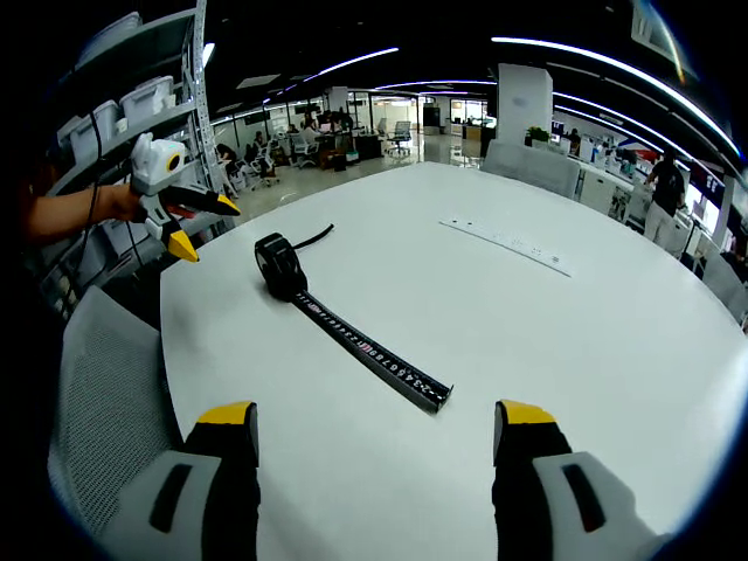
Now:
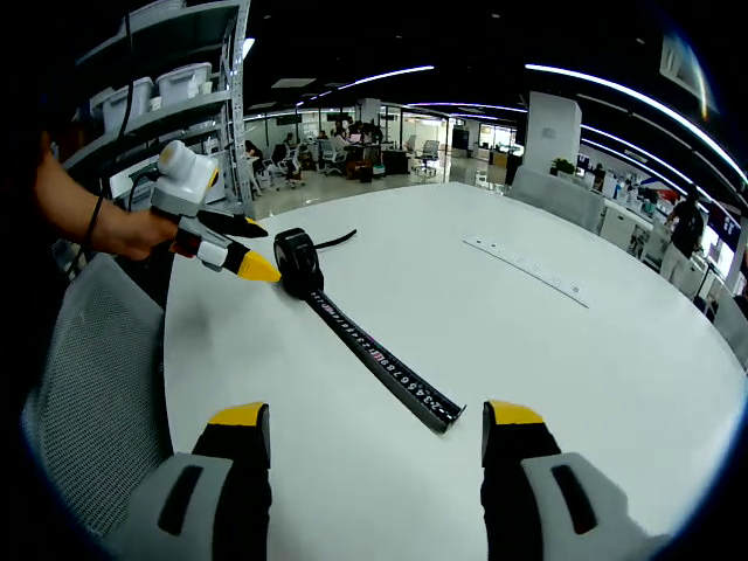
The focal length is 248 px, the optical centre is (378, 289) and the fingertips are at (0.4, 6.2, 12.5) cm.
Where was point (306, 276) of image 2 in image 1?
[289, 278]
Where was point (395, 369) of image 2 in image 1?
[384, 358]
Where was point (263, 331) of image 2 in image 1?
[255, 336]
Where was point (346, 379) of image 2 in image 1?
[336, 372]
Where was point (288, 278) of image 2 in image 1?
[272, 283]
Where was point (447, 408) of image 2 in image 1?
[437, 390]
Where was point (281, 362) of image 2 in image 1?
[275, 364]
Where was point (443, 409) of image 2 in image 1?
[433, 391]
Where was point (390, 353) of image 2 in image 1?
[378, 344]
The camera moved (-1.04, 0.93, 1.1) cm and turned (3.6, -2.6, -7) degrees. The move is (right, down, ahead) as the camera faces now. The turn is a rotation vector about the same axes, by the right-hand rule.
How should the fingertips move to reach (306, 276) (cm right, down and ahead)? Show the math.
Same point in image 1: (289, 278)
Lens distortion: small
Corrected for the turn = (289, 278) rotated by (-3.6, 2.6, 7) degrees = (303, 284)
Parallax in y = 284 - 276 = 8 px, too small to triangulate
Depth ≈ 32.5 cm
Right of the camera ≈ -9.6 cm
Down from the camera ≈ -1.7 cm
From the fingertips = (right, down, depth) - fingertips = (-9.6, -1.7, 32.5) - (0.4, 6.2, 12.5) = (-10.0, -7.9, 20.0) cm
Between the fingers? no
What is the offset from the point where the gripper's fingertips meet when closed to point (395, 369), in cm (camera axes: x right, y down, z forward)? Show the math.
Same point in image 1: (384, 358)
Lens distortion: too large to triangulate
Depth ≈ 23.2 cm
Right of the camera ≈ 1.7 cm
Down from the camera ≈ 7.8 cm
From the fingertips = (right, down, depth) - fingertips = (1.7, 7.8, 23.2) - (0.4, 6.2, 12.5) = (1.3, 1.6, 10.7) cm
Between the fingers? no
